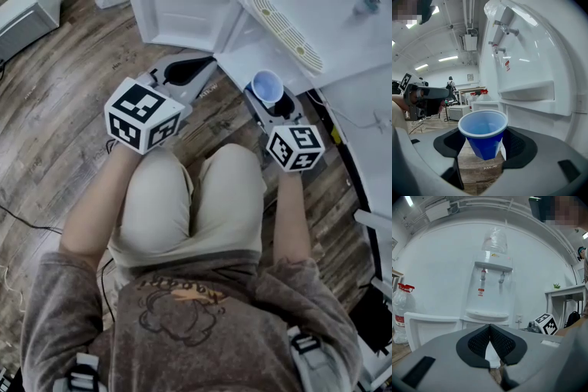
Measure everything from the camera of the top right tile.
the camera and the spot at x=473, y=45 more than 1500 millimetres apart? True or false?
true
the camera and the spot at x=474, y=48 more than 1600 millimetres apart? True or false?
true
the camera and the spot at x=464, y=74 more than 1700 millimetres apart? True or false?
true
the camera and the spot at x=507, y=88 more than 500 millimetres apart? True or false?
false
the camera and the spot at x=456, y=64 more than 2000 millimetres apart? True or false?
true
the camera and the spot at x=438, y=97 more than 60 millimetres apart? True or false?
true
